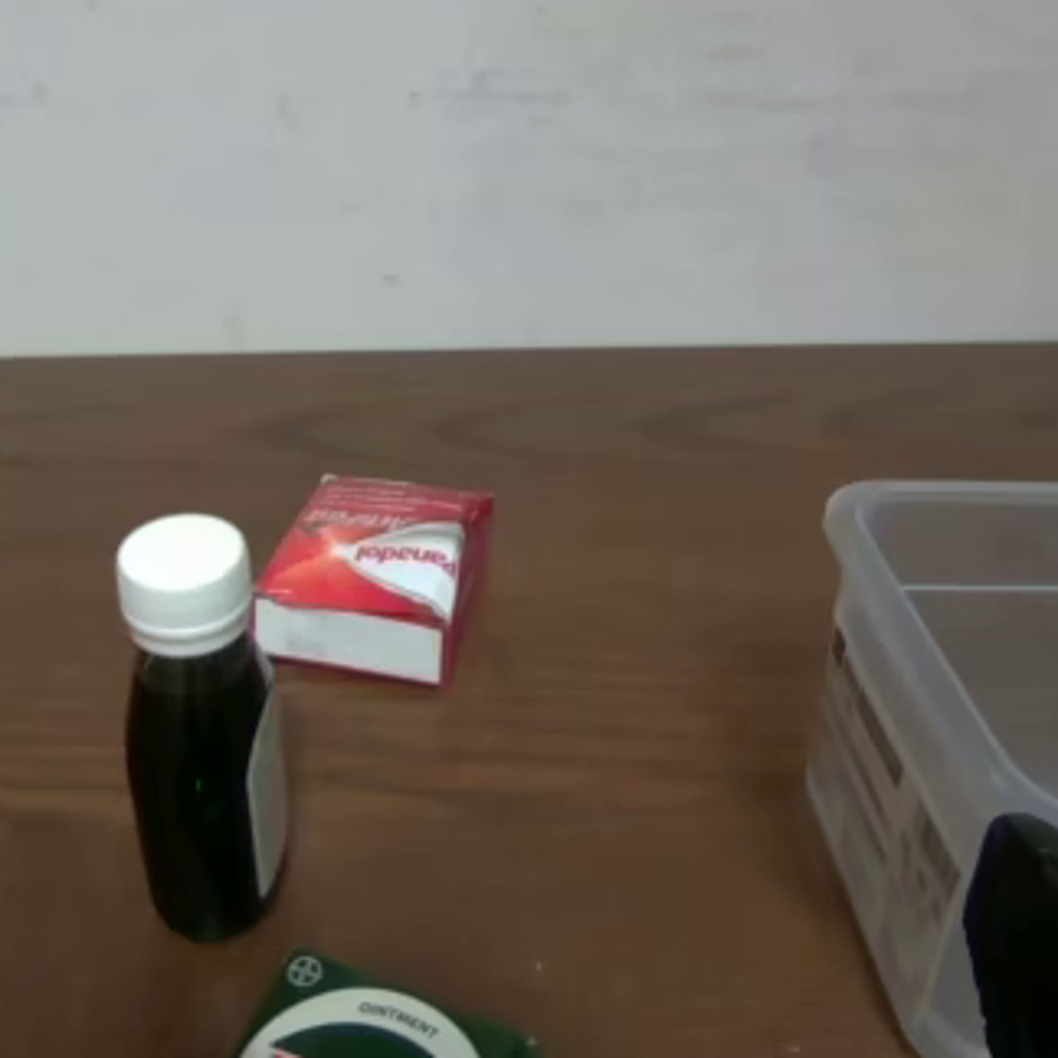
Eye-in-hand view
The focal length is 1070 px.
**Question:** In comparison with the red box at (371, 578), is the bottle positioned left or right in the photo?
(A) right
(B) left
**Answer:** B

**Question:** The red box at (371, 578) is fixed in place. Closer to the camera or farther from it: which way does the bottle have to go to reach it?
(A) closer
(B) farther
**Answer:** B

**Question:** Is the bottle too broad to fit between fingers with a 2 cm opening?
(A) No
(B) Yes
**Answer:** B

